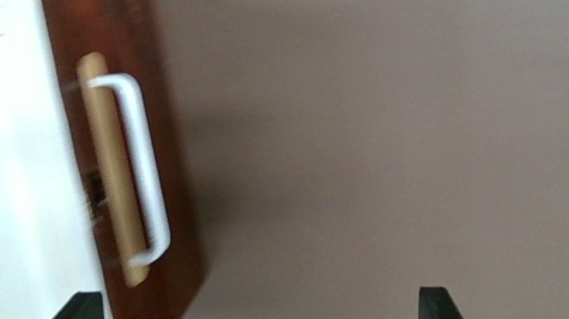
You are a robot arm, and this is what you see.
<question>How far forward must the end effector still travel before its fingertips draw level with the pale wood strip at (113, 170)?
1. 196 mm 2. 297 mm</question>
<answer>2.</answer>
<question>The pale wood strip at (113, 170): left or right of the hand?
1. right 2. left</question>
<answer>2.</answer>
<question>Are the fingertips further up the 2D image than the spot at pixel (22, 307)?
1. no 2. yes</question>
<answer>2.</answer>
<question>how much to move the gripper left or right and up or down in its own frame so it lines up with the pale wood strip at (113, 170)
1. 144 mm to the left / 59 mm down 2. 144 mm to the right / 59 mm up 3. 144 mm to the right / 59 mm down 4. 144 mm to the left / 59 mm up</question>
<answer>1.</answer>
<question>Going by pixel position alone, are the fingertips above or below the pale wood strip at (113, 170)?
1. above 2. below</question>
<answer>2.</answer>
